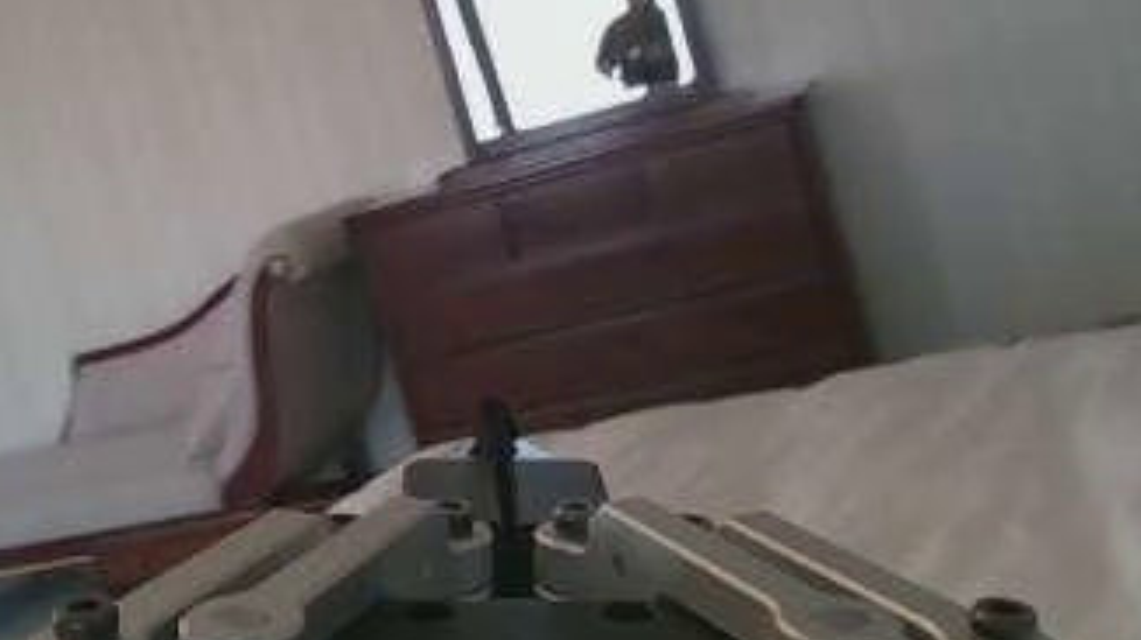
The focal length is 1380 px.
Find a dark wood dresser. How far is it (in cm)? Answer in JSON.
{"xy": [659, 260], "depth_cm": 325.5}
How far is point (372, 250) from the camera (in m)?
3.474
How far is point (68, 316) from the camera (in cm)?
431.1
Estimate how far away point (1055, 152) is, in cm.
340.8
